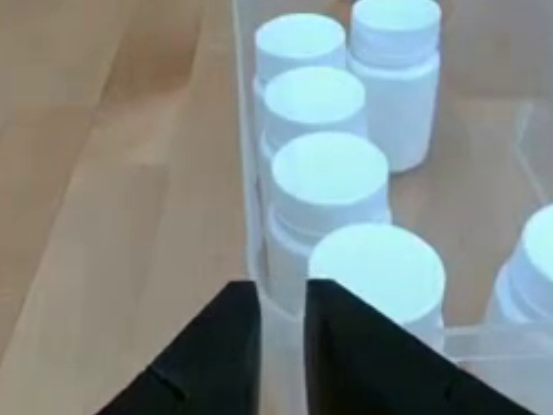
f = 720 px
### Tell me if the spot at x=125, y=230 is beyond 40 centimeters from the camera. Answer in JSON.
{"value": false}

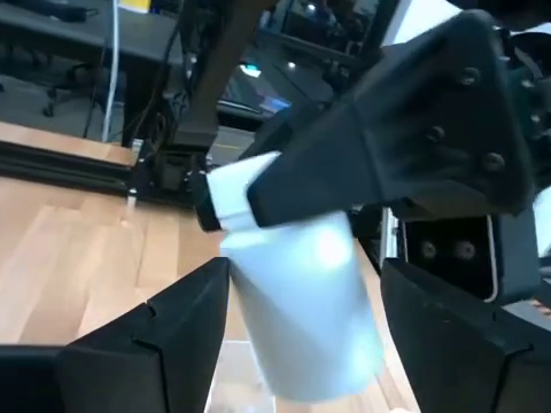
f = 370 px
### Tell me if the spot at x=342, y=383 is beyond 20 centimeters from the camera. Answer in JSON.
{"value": false}

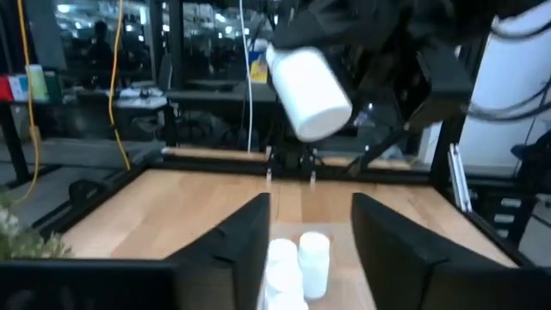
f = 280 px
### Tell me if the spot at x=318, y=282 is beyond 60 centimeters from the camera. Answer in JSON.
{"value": false}

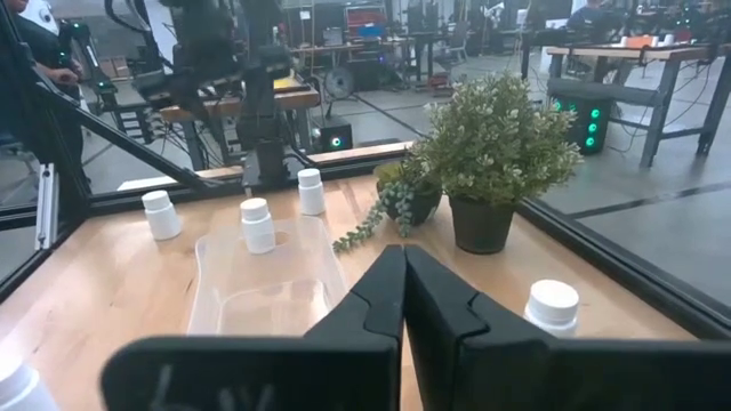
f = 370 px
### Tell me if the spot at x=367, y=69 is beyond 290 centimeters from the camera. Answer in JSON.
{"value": true}

